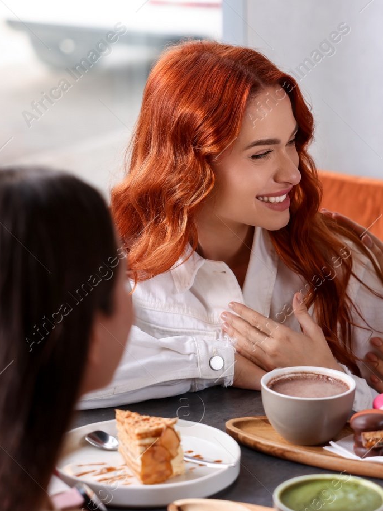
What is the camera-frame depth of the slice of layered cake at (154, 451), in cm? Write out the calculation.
Edges: (149, 415), (149, 484)
Actual span parallel to the image plane ~ 9.8 cm
Apparent span = 484 - 415 = 69 px
Focal length ~ 780 px
Distance = focal length * actual span / apparent span = 780 * 9.8 / 69 = 110.8 cm
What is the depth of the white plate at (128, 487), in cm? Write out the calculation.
Edges: (57, 465), (239, 466)
Actual span parallel to the image plane ~ 26.8 cm
Apparent span = sqrt((239 - 57)**2 + (466 - 465)**2) = 182 px
Distance = focal length * actual span / apparent span = 780 * 26.8 / 182 = 114.9 cm
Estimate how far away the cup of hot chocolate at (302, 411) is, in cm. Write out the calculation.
Edges: (261, 397), (354, 397)
Actual span parallel to the image plane ~ 14.5 cm
Apparent span = 354 - 261 = 93 px
Distance = focal length * actual span / apparent span = 780 * 14.5 / 93 = 121.6 cm
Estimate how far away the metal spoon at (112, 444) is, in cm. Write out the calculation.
Edges: (89, 433), (227, 467)
Actual span parallel to the image plane ~ 22.5 cm
Apparent span = sqrt((227 - 89)**2 + (467 - 433)**2) = 142 px
Distance = focal length * actual span / apparent span = 780 * 22.5 / 142 = 123.6 cm
